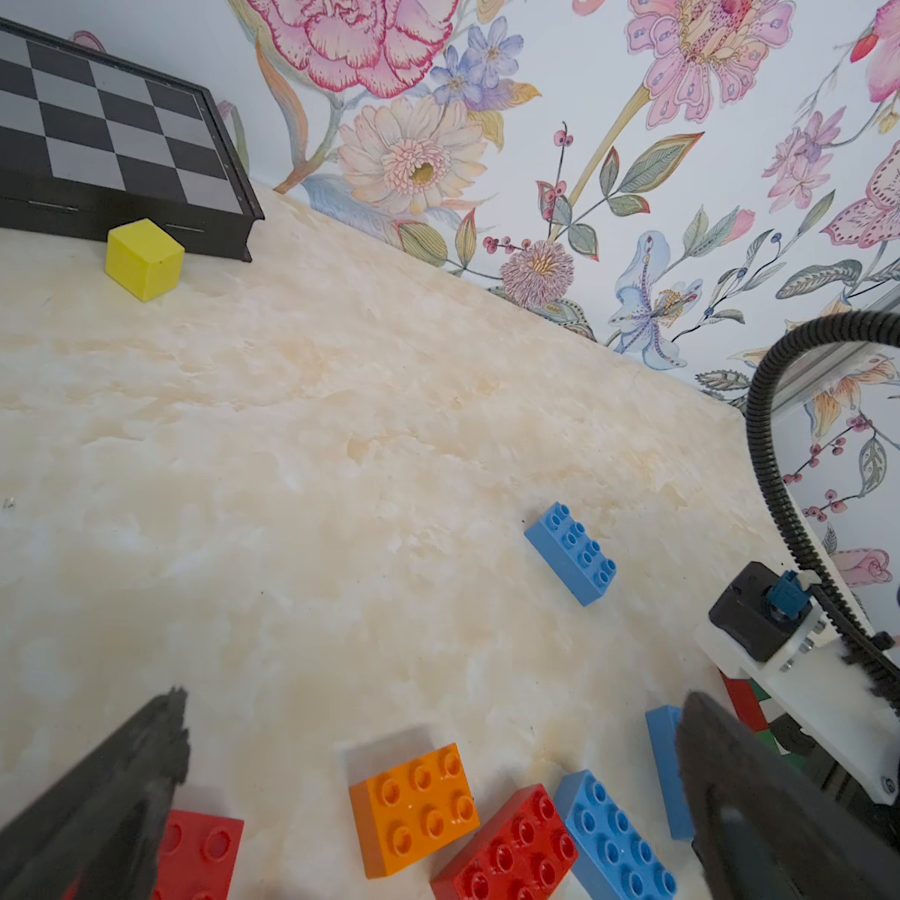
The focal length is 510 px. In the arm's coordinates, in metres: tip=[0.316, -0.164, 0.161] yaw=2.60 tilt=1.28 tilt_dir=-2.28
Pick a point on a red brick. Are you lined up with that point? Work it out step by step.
Red brick: at (195, 853)
Going straight down, the gripper lands at: (248, 831)
Offset right in the image ≈ -0.015 m
Offset up in the image ≈ -0.007 m
Image right, in the arm's axes = (cos(yaw), sin(yaw)) = (cos(2.60), sin(2.60)) = (-0.857, 0.516)
Image up, in the arm's axes = (-sin(yaw), cos(yaw)) = (-0.516, -0.857)
Move = offset right × image right + offset up × image up = -0.015 × (-0.857, 0.516) + (-0.007) × (-0.516, -0.857) = (0.016, -0.002) m
Target = tip + move = (0.316, -0.164) + (0.016, -0.002) = (0.332, -0.166) m
Length of the move = √(0.016² + (-0.002)²) = 0.016 m
Lined up (within 0.02 m)? 0.016 < 0.02, so yes
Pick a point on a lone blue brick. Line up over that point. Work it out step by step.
Lone blue brick: at (570, 553)
Going straight down, the gripper lands at: (248, 831)
Offset right in the image ≈ 0.182 m
Offset up in the image ≈ 0.160 m
Image right, in the arm's axes = (cos(yaw), sin(yaw)) = (cos(2.60), sin(2.60)) = (-0.857, 0.516)
Image up, in the arm's axes = (-sin(yaw), cos(yaw)) = (-0.516, -0.857)
Move = offset right × image right + offset up × image up = 0.182 × (-0.857, 0.516) + 0.160 × (-0.516, -0.857) = (-0.239, -0.043) m
Target = tip + move = (0.316, -0.164) + (-0.239, -0.043) = (0.077, -0.207) m
Length of the move = √((-0.239)² + (-0.043)²) = 0.243 m
Already lined up (within 0.02 m)? 0.243 ≥ 0.02, so no
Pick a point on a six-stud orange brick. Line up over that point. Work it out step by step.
Six-stud orange brick: at (415, 802)
Going straight down, the gripper lands at: (248, 831)
Offset right in the image ≈ 0.065 m
Offset up in the image ≈ 0.014 m
Image right, in the arm's axes = (cos(yaw), sin(yaw)) = (cos(2.60), sin(2.60)) = (-0.857, 0.516)
Image up, in the arm's axes = (-sin(yaw), cos(yaw)) = (-0.516, -0.857)
Move = offset right × image right + offset up × image up = 0.065 × (-0.857, 0.516) + 0.014 × (-0.516, -0.857) = (-0.063, 0.022) m
Target = tip + move = (0.316, -0.164) + (-0.063, 0.022) = (0.253, -0.142) m
Length of the move = √((-0.063)² + 0.022²) = 0.067 m
Already lined up (within 0.02 m)? 0.067 ≥ 0.02, so no
